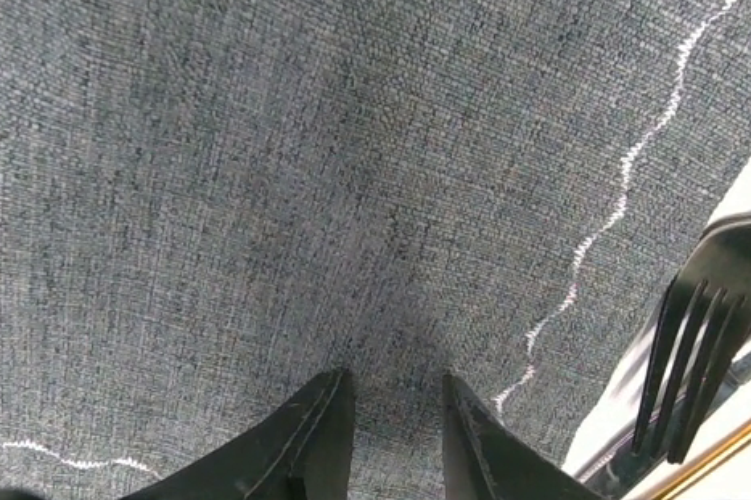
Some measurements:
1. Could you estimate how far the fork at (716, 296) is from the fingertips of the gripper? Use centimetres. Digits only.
8
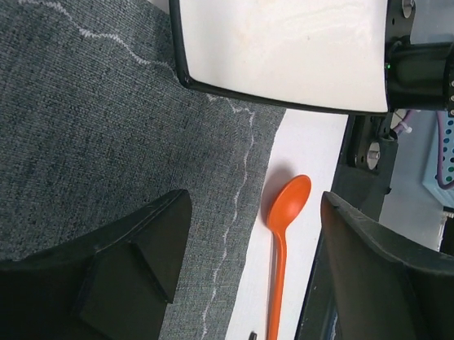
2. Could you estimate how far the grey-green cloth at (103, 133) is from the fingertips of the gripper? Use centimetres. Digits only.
7
